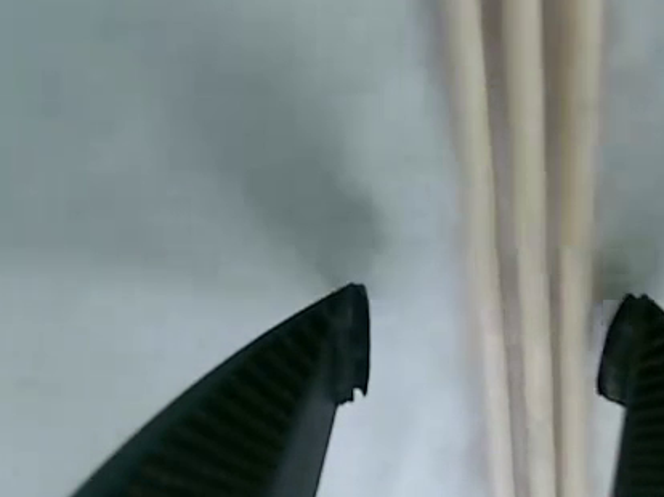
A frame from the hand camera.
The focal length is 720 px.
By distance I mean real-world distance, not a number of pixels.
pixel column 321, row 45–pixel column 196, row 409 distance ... 5 centimetres.
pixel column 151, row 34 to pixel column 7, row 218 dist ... 4 centimetres.
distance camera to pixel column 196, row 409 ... 10 centimetres.
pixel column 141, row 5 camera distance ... 11 centimetres.
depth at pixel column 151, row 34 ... 11 centimetres.
